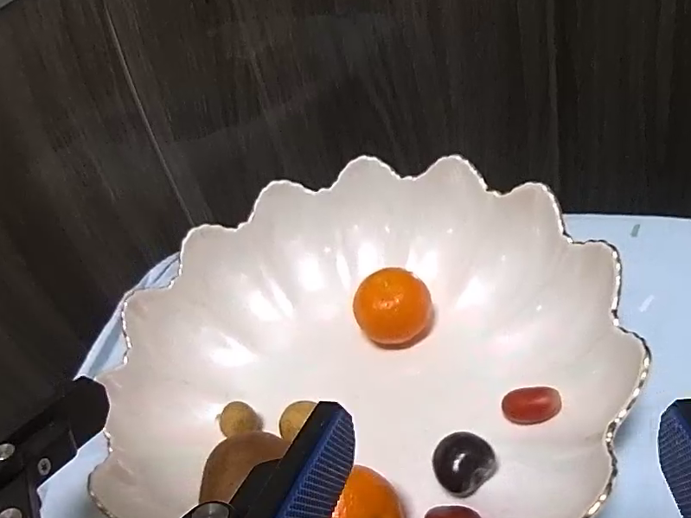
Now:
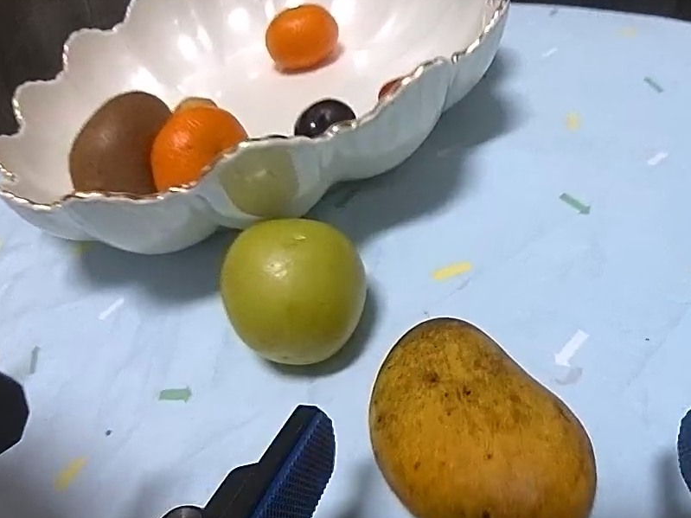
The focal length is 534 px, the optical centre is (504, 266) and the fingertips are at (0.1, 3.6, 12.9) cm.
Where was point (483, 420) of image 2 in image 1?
out of view
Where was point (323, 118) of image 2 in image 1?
[465, 460]
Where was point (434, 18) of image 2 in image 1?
[534, 289]
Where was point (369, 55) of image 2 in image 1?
[464, 323]
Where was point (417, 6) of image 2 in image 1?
[512, 269]
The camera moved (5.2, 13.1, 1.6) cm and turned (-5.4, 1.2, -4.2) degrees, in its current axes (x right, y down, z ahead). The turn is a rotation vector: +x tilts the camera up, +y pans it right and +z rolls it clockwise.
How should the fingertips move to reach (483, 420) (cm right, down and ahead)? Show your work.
Match in image 1: out of view, so can't triangulate
Depth by eye: about 12.0 cm
Right of the camera = (x - centre x) * depth / focal length = (483 - 504) * 12.0 / 534 = -0.5 cm
Down from the camera = (y - centre y) * depth / focal length = (420 - 266) * 12.0 / 534 = 3.5 cm
From the fingertips = (right, down, depth) - fingertips = (-0.5, 3.5, 12.0) - (0.1, 3.6, 12.9) = (-0.6, -0.1, -0.9) cm
Between the fingers? yes
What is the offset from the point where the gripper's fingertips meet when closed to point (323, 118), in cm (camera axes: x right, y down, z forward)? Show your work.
Match in image 1: (465, 460)
Lens distortion: too large to triangulate
Depth by eye: about 21.8 cm
Right of the camera: about -7.9 cm
Down from the camera: about -6.5 cm
From the fingertips = (right, down, depth) - fingertips = (-7.9, -6.5, 21.8) - (0.1, 3.6, 12.9) = (-8.0, -10.1, 8.9) cm
Between the fingers? no
